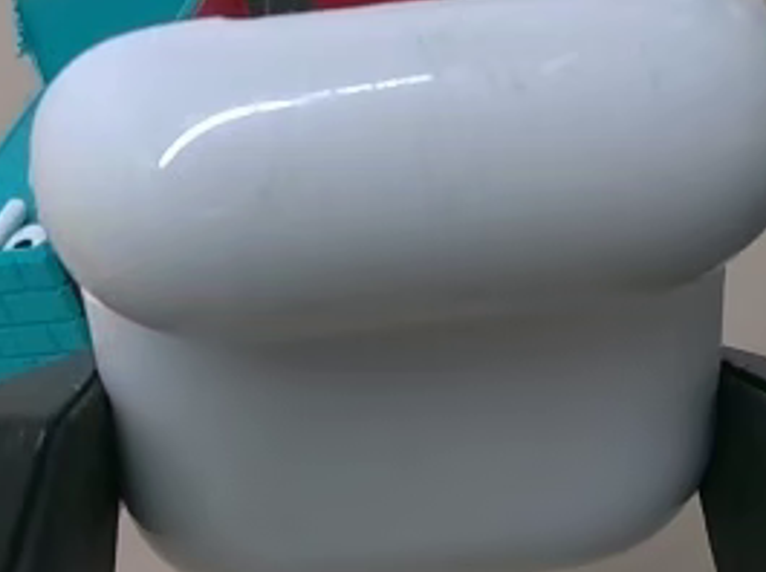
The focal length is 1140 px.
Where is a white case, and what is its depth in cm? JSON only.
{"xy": [420, 267], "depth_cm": 7.2}
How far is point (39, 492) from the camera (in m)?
0.075
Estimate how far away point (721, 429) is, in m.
0.092
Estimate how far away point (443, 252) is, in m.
0.072
